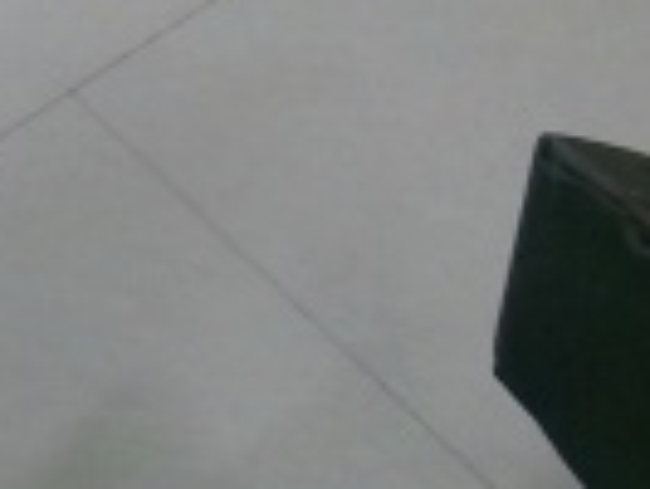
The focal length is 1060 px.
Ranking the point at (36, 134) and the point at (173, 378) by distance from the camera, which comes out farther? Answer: point at (36, 134)
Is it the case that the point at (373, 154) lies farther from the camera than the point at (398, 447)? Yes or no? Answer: Yes
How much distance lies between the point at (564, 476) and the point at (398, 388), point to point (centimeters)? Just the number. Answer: 2.1
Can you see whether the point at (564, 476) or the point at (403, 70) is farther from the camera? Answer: point at (403, 70)
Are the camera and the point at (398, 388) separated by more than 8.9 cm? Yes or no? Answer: Yes
